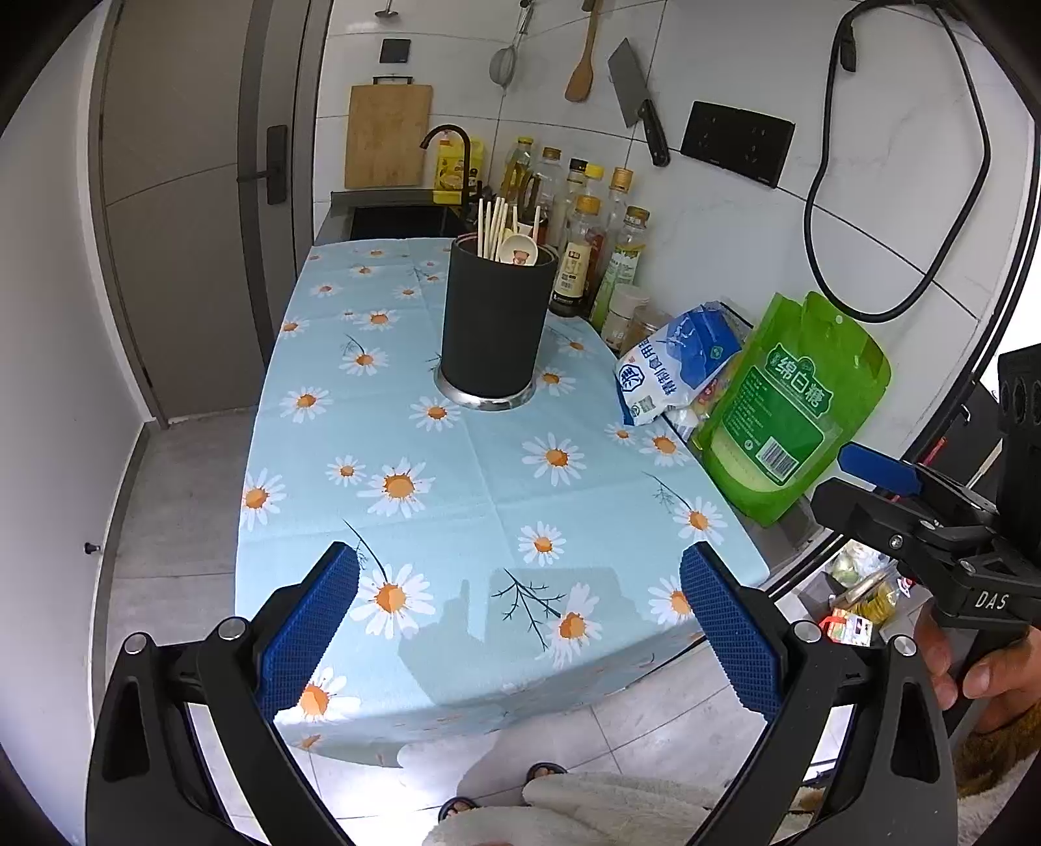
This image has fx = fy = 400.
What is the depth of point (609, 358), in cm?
55.4
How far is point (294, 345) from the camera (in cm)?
46.5
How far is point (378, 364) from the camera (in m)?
0.46
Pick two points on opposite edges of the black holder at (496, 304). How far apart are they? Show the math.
True span ≈ 10.1 cm
Edge pixels: (444, 316), (541, 333)
Span in the image = √((541 - 444)² + (333 - 316)²) = 98 px
